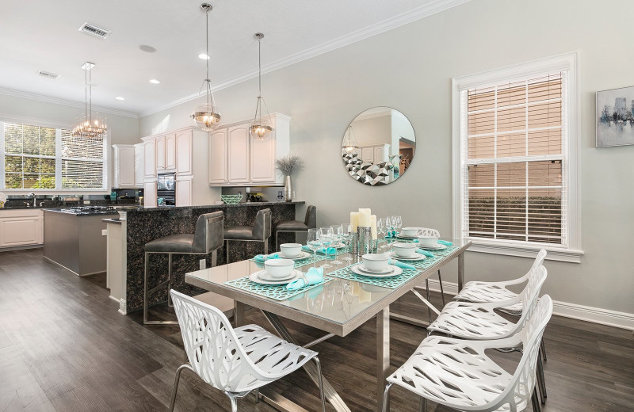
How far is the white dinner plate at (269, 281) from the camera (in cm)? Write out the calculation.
Edge pixels: (248, 276), (302, 276)
True size ≈ 25.9 cm
Apparent size = 302 − 248 = 54 px
Focal length ≈ 310 px
Distance = focal length × true size ÷ apparent size = 310 × 25.9 ÷ 54 = 148.7 cm
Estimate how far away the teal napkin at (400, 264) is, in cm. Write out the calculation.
Edge pixels: (388, 260), (415, 269)
True size ≈ 15.9 cm
Apparent size = √((415 − 388)² + (269 − 260)²) = 28 px
Distance = focal length × true size ÷ apparent size = 310 × 15.9 ÷ 28 = 176.0 cm
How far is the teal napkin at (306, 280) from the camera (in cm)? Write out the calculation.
Edge pixels: (285, 287), (323, 277)
True size ≈ 18.1 cm
Apparent size = √((323 − 285)² + (287 − 277)²) = 39 px
Distance = focal length × true size ÷ apparent size = 310 × 18.1 ÷ 39 = 143.9 cm
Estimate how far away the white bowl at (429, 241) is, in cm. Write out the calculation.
Edge pixels: (418, 240), (437, 241)
True size ≈ 14.1 cm
Apparent size = √((437 − 418)² + (241 − 240)²) = 19 px
Distance = focal length × true size ÷ apparent size = 310 × 14.1 ÷ 19 = 230.1 cm
